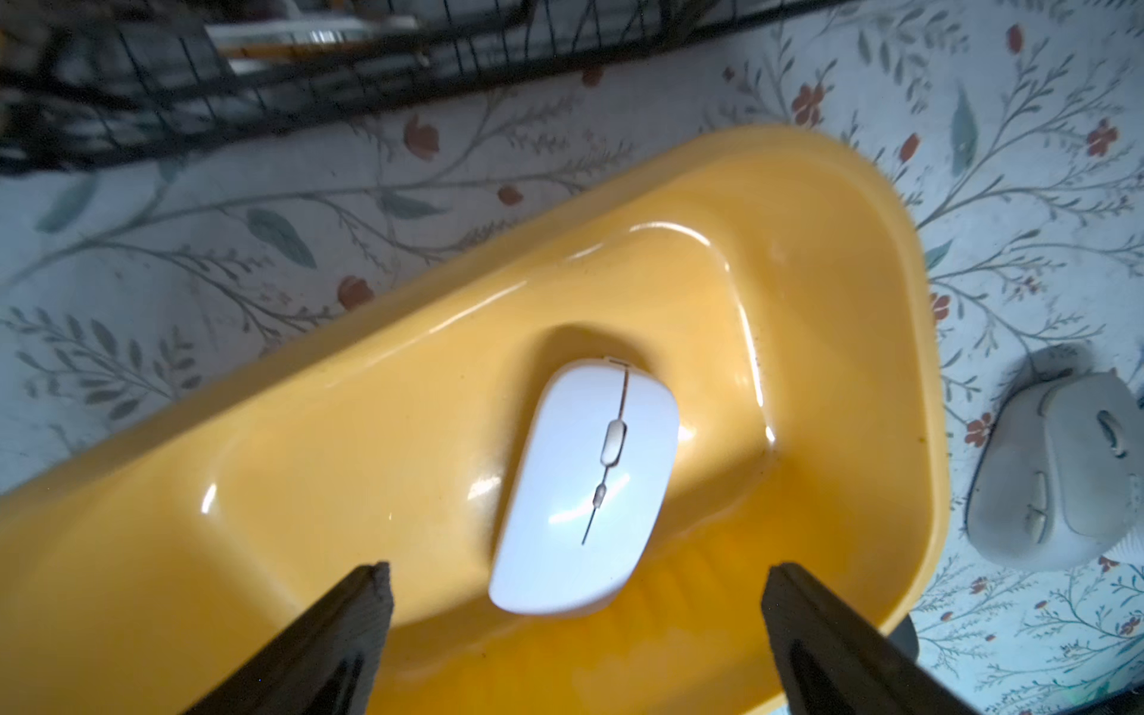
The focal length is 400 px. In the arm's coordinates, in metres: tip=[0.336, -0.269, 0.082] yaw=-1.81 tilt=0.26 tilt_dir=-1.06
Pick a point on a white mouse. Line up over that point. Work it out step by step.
White mouse: pixel (597, 460)
Going straight down, the gripper lands at: (546, 477)
Error right in the picture ≈ 0.017 m
Error up in the picture ≈ 0.005 m
Picture right, in the arm's axes = (cos(yaw), sin(yaw)) = (cos(-1.81), sin(-1.81)) = (-0.237, -0.972)
Picture up, in the arm's axes = (-sin(yaw), cos(yaw)) = (0.972, -0.237)
Move = error right * picture right + error up * picture up = 0.017 * (-0.237, -0.972) + 0.005 * (0.972, -0.237) = (0.001, -0.018) m
Target = tip + move = (0.336, -0.269) + (0.001, -0.018) = (0.337, -0.287) m
Distance to move = sqrt(0.001^2 + (-0.018)^2) = 0.018 m
Lined up to begin with (within 0.02 m)? 0.018 < 0.02, so yes
